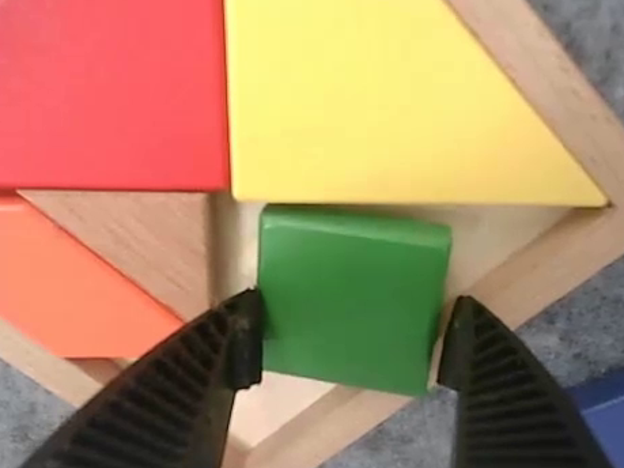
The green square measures 3.6 centimeters across.
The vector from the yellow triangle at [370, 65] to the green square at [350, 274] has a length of 3.9 centimeters.
